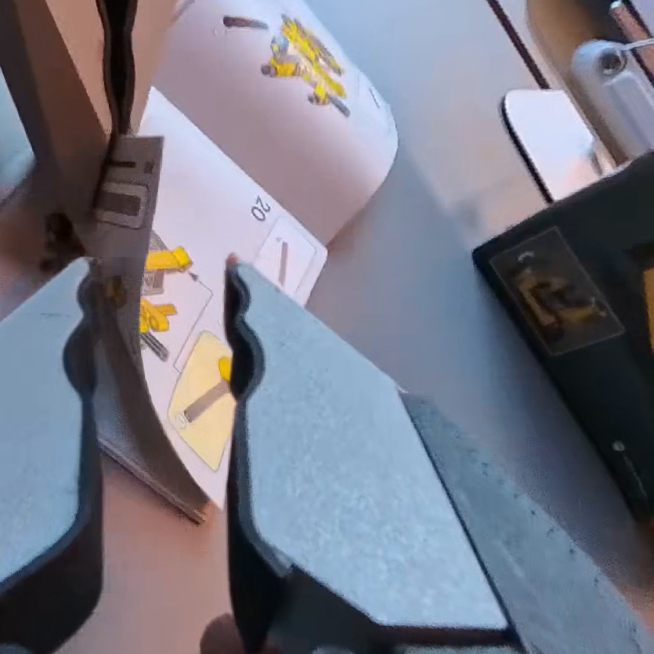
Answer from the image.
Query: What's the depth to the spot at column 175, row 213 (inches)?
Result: 7.8 inches
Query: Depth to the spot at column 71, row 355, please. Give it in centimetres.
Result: 9.5 centimetres
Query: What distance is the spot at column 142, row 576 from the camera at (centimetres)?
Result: 15.0 centimetres
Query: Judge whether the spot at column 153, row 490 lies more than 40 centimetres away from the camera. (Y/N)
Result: N
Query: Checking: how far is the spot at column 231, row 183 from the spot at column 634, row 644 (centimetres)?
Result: 17.9 centimetres
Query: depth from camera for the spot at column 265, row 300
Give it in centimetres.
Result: 11.8 centimetres
